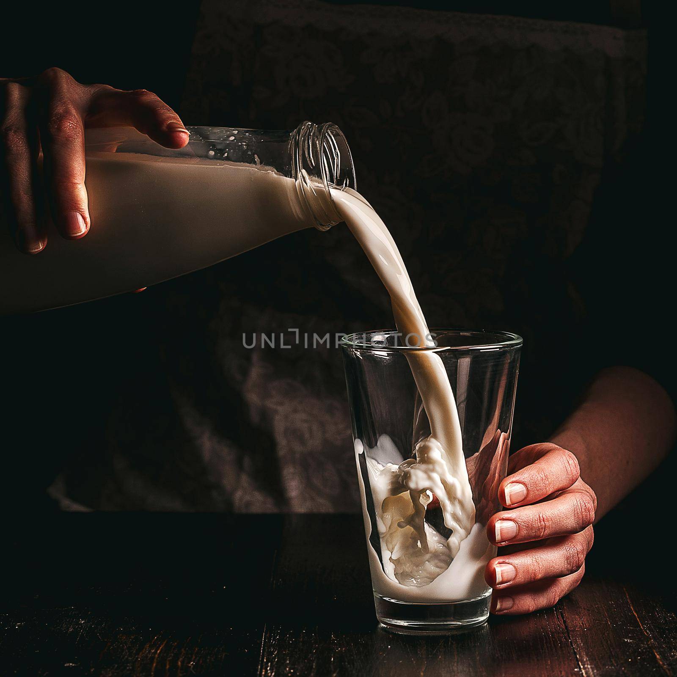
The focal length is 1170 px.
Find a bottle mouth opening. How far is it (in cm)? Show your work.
Position in the image: (321, 169)
Edge pixels: (317, 125), (327, 229)
Span in pixels = √((327 − 317)² + (229 − 125)²) = 104 px
Physical span ≈ 5.1 cm
Depth = focal length × physical span ÷ span in pixels = 1170 × 5.1 ÷ 104 = 57.4 cm
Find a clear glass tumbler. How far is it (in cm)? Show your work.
Position in the image: (390, 469)
Edge pixels: (428, 631), (433, 331)
Span in pixels = √((433 − 428)² + (631 − 331)²) = 300 px
Physical span ≈ 13.9 cm
Depth = focal length × physical span ÷ span in pixels = 1170 × 13.9 ÷ 300 = 54.2 cm
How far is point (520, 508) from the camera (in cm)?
56.1
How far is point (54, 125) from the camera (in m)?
0.53
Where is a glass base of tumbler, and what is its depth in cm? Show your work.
Position in the image: (432, 616)
Edge pixels: (376, 616), (487, 615)
Span in pixels = √((487 − 376)² + (616 − 615)²) = 111 px
Physical span ≈ 5.2 cm
Depth = focal length × physical span ÷ span in pixels = 1170 × 5.2 ÷ 111 = 54.8 cm
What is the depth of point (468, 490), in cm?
53.9
